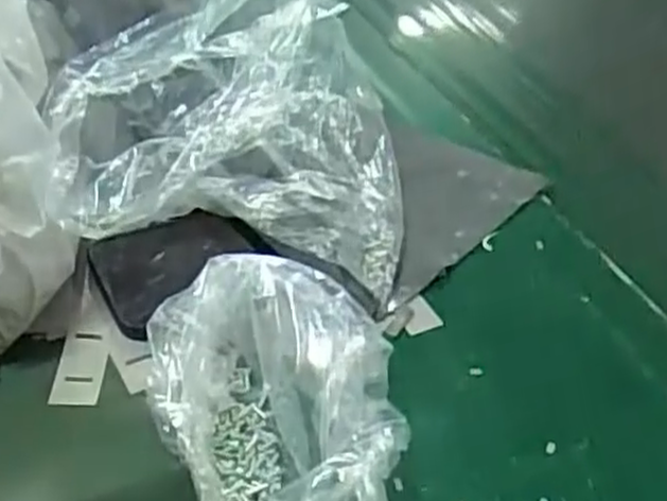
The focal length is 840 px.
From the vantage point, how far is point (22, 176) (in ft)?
1.41

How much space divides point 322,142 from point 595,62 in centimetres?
107.6

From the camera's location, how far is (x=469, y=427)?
17.53 inches

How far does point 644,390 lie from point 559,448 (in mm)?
67

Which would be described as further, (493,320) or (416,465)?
(493,320)

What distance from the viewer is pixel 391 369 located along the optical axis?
463 mm

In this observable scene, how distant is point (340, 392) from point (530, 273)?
18.2cm

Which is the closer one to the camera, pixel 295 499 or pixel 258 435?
pixel 295 499

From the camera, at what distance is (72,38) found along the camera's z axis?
20.68 inches

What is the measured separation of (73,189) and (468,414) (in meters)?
0.24

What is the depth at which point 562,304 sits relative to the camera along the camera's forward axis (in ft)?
1.69

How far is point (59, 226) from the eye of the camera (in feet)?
1.35

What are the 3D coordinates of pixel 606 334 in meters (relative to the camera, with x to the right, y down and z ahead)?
(0.154, 0.048, 0.501)

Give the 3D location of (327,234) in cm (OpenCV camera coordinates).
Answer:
(-0.4, -1.0, 49.4)

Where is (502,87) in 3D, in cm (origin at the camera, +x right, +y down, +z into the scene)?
(30.2, -29.6, 157.2)

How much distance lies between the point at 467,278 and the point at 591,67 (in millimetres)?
1118

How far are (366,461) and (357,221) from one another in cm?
17.9

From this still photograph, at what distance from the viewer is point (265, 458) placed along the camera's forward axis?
0.41 m

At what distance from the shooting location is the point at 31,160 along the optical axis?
0.43 m

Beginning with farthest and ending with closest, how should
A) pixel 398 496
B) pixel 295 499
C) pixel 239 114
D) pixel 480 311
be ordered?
pixel 480 311
pixel 239 114
pixel 398 496
pixel 295 499

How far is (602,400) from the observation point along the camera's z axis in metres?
0.47

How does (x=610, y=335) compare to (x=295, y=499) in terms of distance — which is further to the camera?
(x=610, y=335)

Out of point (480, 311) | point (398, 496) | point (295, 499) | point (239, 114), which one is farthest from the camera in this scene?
point (480, 311)
